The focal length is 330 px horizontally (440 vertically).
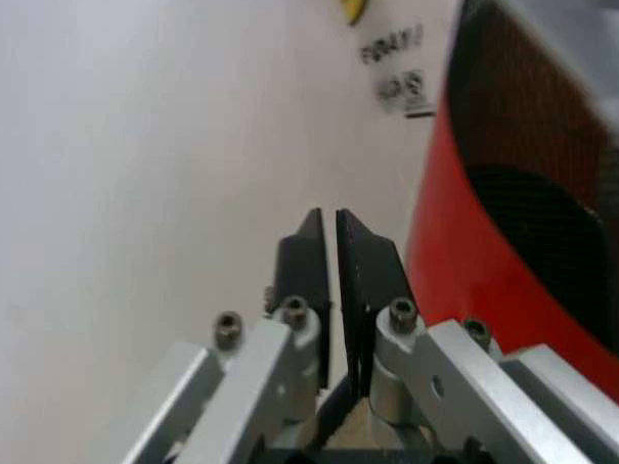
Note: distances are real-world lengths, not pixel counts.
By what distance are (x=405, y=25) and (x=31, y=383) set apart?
0.485 meters

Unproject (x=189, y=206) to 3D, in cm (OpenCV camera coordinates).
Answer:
(-13.2, -2.1, 36.3)

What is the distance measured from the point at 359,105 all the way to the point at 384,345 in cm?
35.3

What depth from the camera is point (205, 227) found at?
0.376 m

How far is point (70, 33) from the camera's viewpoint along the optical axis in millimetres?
285

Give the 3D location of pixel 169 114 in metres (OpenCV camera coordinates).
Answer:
(-0.143, -0.089, 0.333)

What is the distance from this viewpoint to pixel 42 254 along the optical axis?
31.9cm

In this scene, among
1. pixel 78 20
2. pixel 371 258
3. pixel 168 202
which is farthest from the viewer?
pixel 168 202

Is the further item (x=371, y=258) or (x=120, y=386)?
(x=120, y=386)

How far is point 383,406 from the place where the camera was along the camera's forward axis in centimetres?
9.5

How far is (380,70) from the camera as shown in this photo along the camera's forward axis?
0.388 metres

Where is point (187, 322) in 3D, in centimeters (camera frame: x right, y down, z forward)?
(-14.7, 8.2, 39.6)

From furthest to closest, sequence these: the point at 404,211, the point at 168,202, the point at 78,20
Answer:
the point at 404,211, the point at 168,202, the point at 78,20

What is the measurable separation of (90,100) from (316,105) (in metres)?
0.232

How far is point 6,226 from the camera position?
301 millimetres

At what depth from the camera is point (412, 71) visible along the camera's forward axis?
14.29 inches

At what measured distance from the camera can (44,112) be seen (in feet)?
0.957

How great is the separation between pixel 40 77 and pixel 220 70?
0.157 meters

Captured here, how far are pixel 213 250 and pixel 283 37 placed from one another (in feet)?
0.647

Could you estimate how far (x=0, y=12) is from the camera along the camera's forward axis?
265mm

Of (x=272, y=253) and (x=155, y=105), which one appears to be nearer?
(x=155, y=105)

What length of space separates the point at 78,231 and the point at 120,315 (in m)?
0.082
